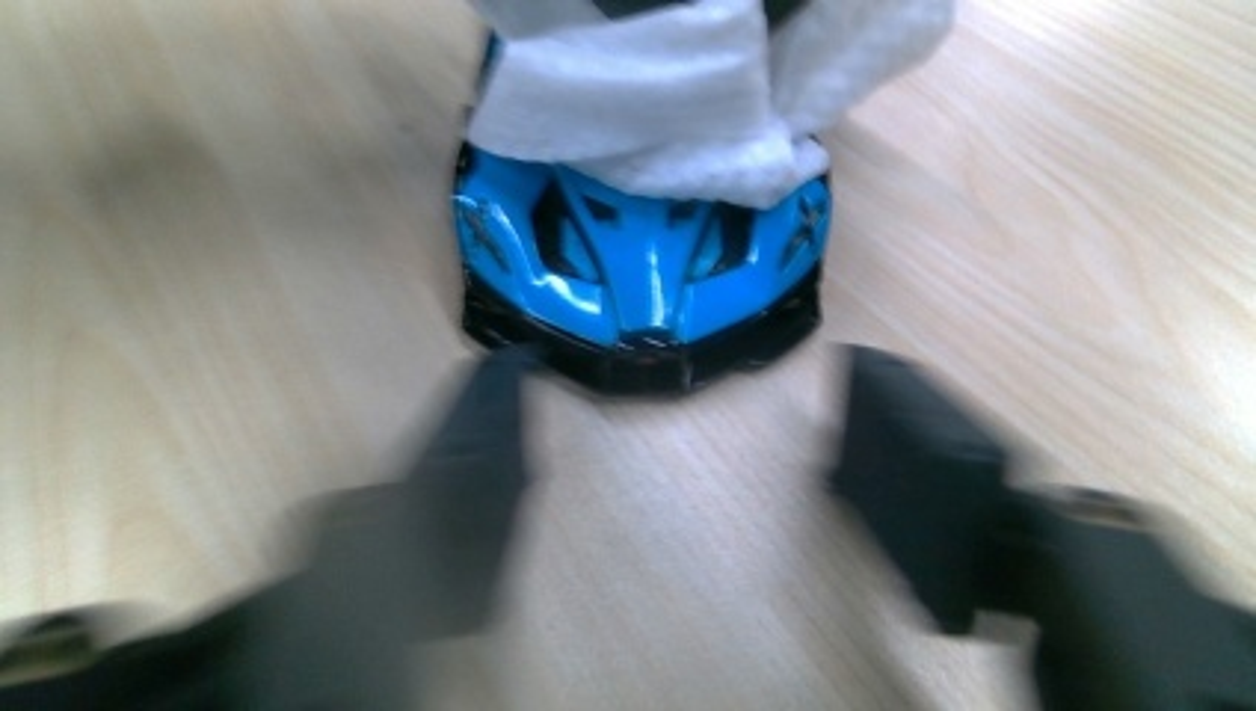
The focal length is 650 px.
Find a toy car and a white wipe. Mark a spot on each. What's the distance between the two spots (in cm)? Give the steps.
Toy car: pixel (656, 288), depth ~ 10.7 cm
White wipe: pixel (676, 105), depth ~ 9.8 cm
Difference in the image plane ~ 2.7 cm
Depth difference = 10.7 - 9.8 = 0.9 cm
Total distance = sqrt(difference in the image plane**2 + depth difference**2) = sqrt(2.7**2 + 0.9**2) = 2.8 cm
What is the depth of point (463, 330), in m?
0.124
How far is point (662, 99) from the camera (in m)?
0.097
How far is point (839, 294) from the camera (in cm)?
12.9
